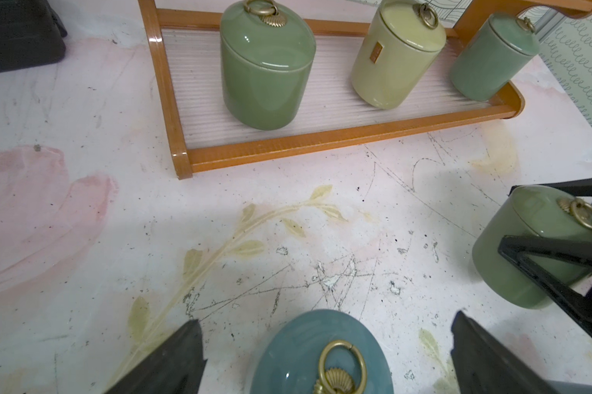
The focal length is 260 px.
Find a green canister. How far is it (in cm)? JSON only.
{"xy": [502, 47], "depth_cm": 33.5}
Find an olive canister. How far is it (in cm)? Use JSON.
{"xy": [269, 44], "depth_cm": 19.0}
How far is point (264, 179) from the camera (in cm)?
25.2
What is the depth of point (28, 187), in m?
0.190
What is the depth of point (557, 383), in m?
0.227
